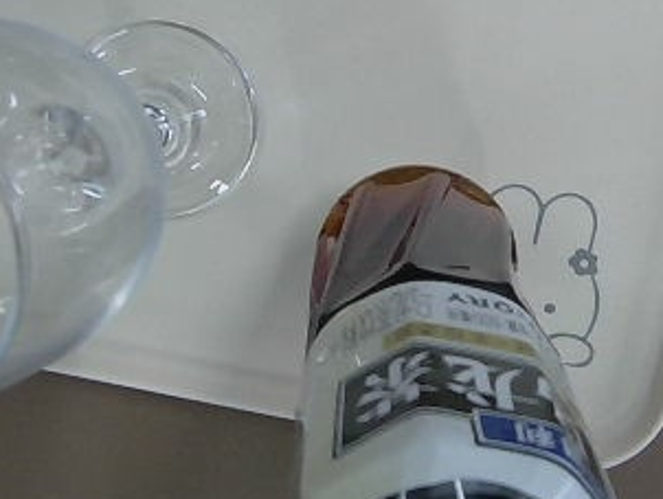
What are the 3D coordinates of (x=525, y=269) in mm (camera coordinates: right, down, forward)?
(70, 7, 365)

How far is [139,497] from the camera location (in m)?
0.403

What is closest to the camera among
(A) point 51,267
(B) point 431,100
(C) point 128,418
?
(A) point 51,267

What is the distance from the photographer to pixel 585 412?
14.73 inches

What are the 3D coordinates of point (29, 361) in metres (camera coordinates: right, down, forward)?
(-0.055, 0.020, 0.189)

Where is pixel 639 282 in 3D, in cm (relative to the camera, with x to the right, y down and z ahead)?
(11.1, 1.2, 36.1)

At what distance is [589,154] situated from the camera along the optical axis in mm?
353

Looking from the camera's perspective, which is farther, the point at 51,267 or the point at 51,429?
the point at 51,429

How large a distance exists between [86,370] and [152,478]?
0.050m

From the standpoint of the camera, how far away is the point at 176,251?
0.377 meters

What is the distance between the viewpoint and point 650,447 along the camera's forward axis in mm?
377

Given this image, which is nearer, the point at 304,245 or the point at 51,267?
the point at 51,267

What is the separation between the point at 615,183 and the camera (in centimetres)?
35.5

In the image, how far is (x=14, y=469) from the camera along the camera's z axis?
0.405m

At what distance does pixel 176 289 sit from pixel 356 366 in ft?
0.595

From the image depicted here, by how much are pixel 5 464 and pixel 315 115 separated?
0.183 meters

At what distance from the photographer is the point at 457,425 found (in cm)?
17.7

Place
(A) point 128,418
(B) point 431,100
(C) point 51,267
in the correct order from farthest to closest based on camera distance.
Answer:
1. (A) point 128,418
2. (B) point 431,100
3. (C) point 51,267

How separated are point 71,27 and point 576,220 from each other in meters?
0.192

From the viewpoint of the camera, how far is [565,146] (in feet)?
1.160

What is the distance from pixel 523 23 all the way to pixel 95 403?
21.3cm

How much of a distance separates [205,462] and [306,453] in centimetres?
20.5

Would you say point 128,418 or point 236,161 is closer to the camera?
point 236,161
